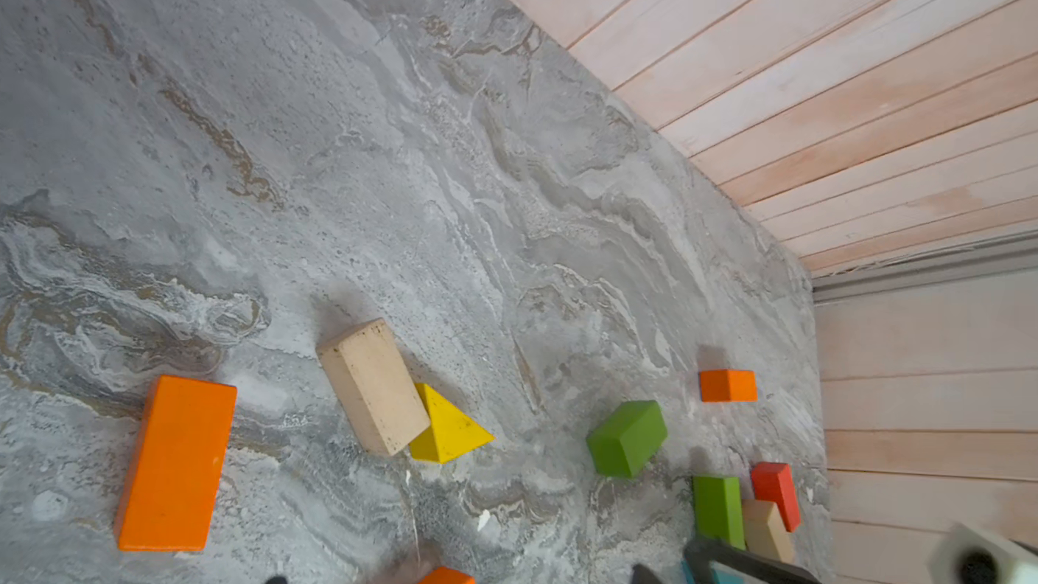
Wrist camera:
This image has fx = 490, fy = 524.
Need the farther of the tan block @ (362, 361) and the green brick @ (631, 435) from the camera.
The green brick is further.
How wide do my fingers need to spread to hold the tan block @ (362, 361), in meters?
Close to 0.036 m.
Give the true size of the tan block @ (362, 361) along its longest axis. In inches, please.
It's 2.4 in long.
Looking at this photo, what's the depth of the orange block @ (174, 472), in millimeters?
186 mm, roughly.
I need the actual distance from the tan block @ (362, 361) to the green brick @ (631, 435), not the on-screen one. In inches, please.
8.6 in or so.
